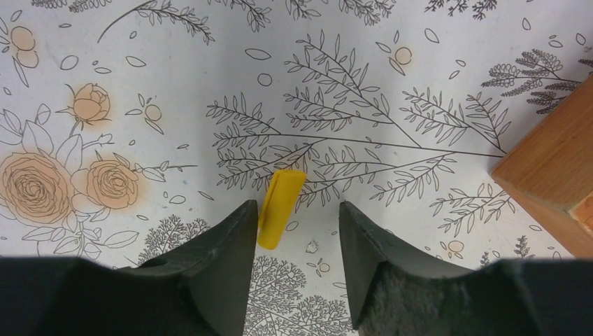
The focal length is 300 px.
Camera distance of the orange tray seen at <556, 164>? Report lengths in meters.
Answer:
Around 0.117 meters.
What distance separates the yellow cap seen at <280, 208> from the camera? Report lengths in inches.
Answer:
About 5.8 inches from the camera.
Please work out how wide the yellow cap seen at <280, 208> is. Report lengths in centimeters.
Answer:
I'd estimate 1.4 centimeters.
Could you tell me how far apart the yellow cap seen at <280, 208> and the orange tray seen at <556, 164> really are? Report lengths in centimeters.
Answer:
That's roughly 11.6 centimeters.
